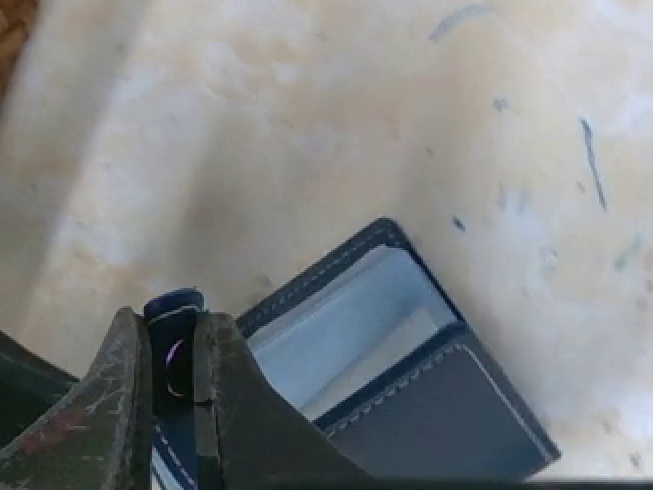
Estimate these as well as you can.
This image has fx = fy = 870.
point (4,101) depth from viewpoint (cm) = 29
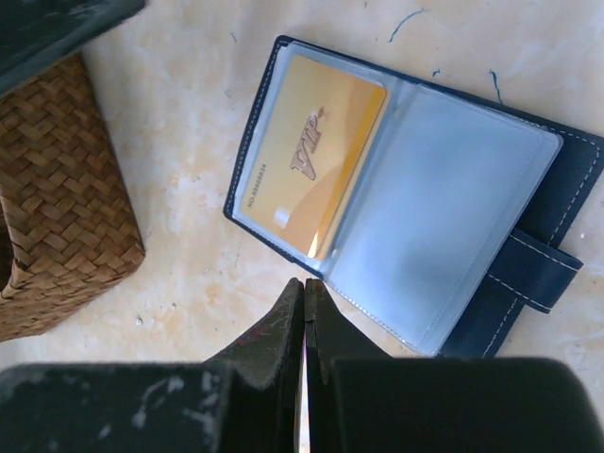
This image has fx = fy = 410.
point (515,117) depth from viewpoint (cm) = 14
